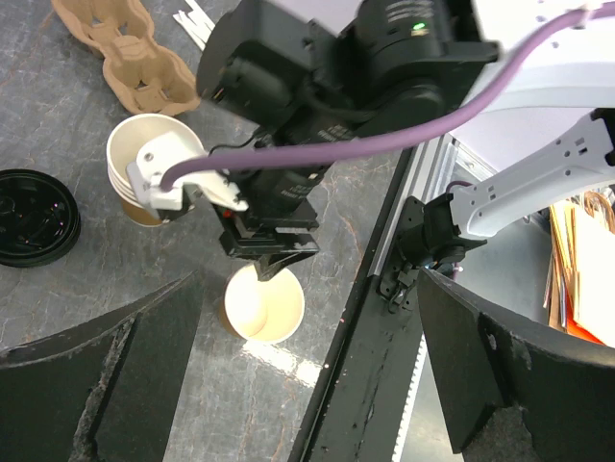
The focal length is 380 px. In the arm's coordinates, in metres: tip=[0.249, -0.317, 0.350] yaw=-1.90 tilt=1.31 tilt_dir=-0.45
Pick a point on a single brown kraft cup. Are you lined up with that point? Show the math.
Single brown kraft cup: pixel (264, 308)
Going straight down, the gripper lands at: (191, 354)
Offset right in the image ≈ 0.082 m
Offset up in the image ≈ 0.058 m
Image right, in the arm's axes = (cos(yaw), sin(yaw)) = (cos(-1.90), sin(-1.90)) = (-0.323, -0.946)
Image up, in the arm's axes = (-sin(yaw), cos(yaw)) = (0.946, -0.323)
Move = offset right × image right + offset up × image up = 0.082 × (-0.323, -0.946) + 0.058 × (0.946, -0.323) = (0.028, -0.096) m
Goal = tip + move = (0.249, -0.317) + (0.028, -0.096) = (0.277, -0.413) m
Length of the move = √(0.028² + (-0.096)²) = 0.100 m
Lined up (within 0.02 m)? 0.100 ≥ 0.02, so no
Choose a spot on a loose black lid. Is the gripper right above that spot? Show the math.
Loose black lid: pixel (34, 217)
Going straight down, the gripper lands at: (191, 354)
Offset right in the image ≈ -0.174 m
Offset up in the image ≈ 0.119 m
Image right, in the arm's axes = (cos(yaw), sin(yaw)) = (cos(-1.90), sin(-1.90)) = (-0.323, -0.946)
Image up, in the arm's axes = (-sin(yaw), cos(yaw)) = (0.946, -0.323)
Move = offset right × image right + offset up × image up = -0.174 × (-0.323, -0.946) + 0.119 × (0.946, -0.323) = (0.169, 0.126) m
Goal = tip + move = (0.249, -0.317) + (0.169, 0.126) = (0.418, -0.191) m
Length of the move = √(0.169² + 0.126²) = 0.211 m
Lined up (within 0.02 m)? 0.211 ≥ 0.02, so no
